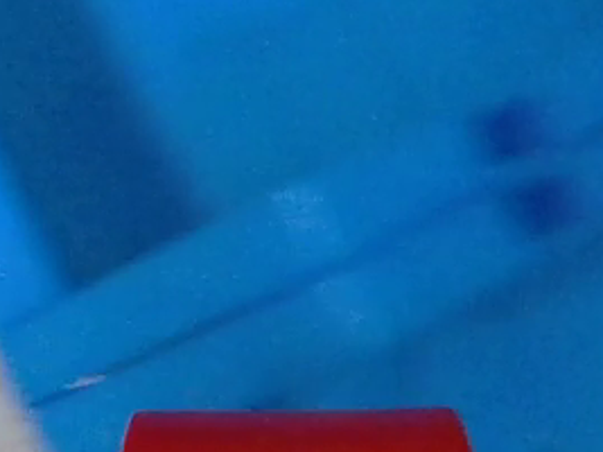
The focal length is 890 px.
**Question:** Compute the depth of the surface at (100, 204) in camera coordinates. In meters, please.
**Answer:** About 0.203 m.

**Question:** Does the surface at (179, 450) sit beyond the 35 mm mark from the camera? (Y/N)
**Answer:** Y.

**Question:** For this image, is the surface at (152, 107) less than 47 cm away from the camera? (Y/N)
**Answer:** Y.

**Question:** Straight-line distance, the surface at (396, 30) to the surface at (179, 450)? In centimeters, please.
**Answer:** About 18.0 cm.

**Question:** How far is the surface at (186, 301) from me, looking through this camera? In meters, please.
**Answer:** About 0.115 m.

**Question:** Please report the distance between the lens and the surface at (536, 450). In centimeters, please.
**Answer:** About 22.9 cm.

